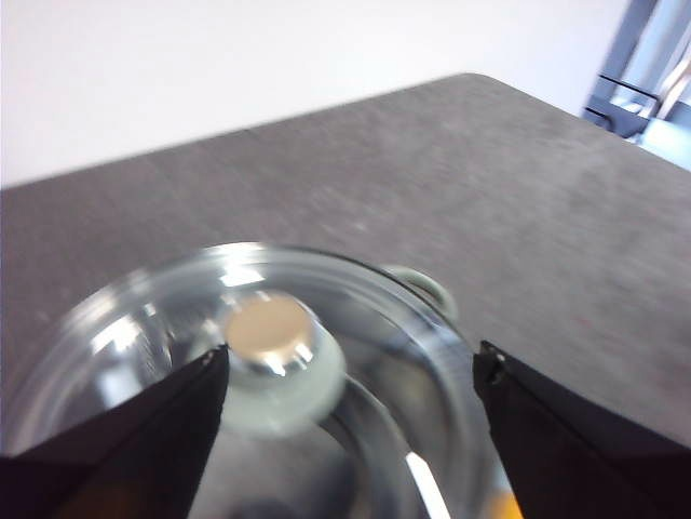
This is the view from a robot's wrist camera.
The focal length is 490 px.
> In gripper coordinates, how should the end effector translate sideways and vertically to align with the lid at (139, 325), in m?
0.128 m left, then 0.069 m down
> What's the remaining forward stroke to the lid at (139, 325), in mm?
approx. 148 mm
